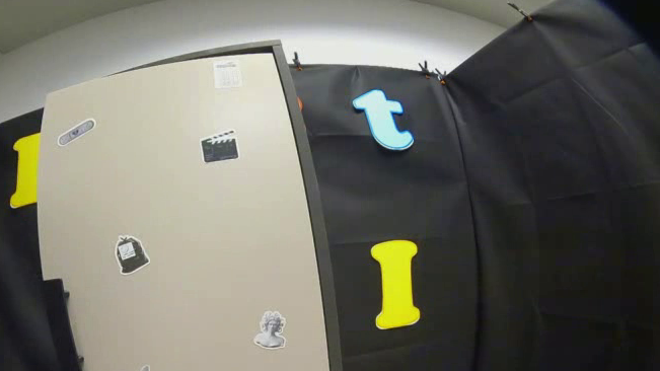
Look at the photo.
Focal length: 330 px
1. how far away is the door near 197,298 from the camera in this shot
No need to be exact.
28 centimetres or so.
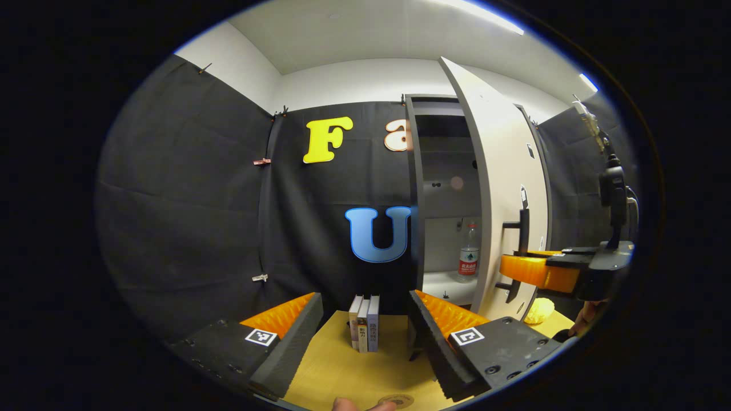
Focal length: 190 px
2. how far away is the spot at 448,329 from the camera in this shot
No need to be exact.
7 centimetres or so.
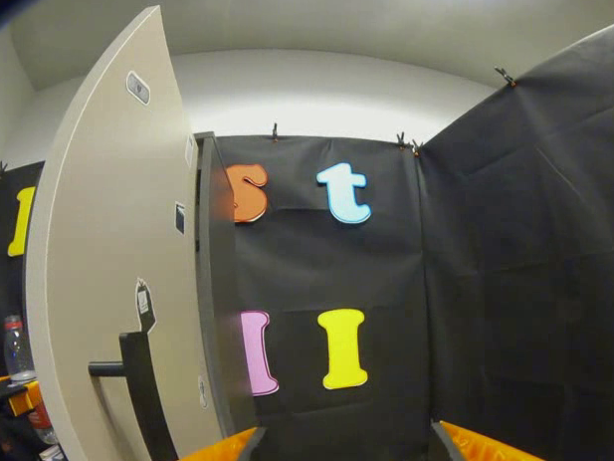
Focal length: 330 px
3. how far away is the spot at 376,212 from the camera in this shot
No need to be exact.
103 centimetres or so.
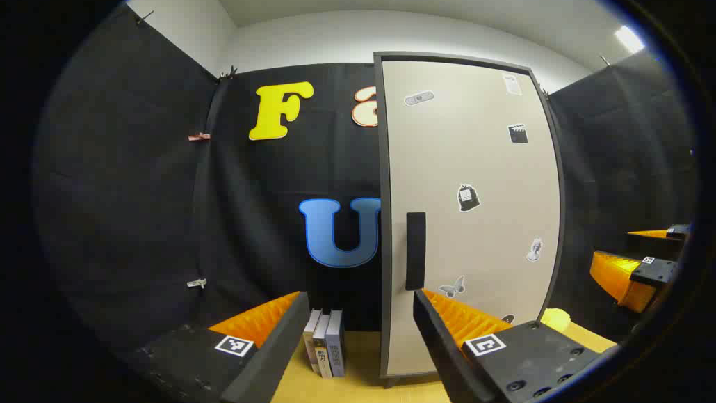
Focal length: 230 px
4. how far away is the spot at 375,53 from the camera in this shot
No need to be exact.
39 centimetres or so.
